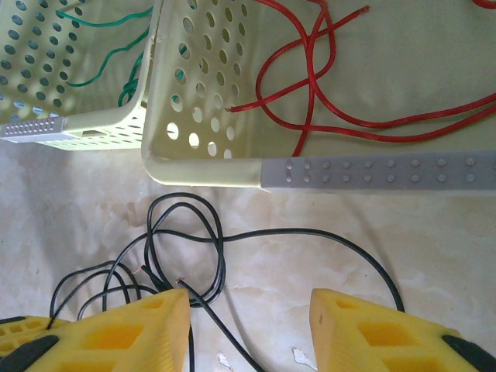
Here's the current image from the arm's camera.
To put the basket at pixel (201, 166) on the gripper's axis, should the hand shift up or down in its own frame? up
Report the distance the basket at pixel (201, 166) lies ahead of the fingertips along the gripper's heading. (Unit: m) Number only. 0.05
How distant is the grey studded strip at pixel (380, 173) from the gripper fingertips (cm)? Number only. 6
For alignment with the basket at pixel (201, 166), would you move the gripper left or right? left
